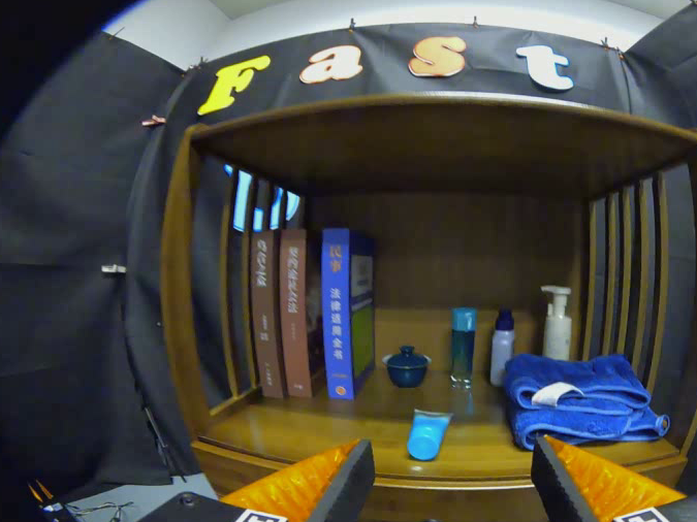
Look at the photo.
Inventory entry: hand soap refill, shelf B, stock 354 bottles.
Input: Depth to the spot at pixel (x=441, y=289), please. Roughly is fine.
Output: 23 inches
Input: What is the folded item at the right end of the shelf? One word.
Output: Towel
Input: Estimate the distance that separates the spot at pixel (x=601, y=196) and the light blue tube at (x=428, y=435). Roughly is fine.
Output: 20 inches
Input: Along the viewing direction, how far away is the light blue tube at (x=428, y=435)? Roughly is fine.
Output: 11 inches
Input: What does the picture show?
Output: It shows a robot gripper facing a wooden shelf that holds books, toiletries, a small pot and a towel.
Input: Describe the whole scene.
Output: A brown wooden shelf with slatted sides holds thick books, a lidded pot, bottles, a light blue tube and a folded blue towel. Black cloth hangs around it, with colourful letters spelling "Fast" across the top. Two gripper fingers with orange pads reach in from the bottom.
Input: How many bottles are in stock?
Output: The entry lists 354 bottles in stock.
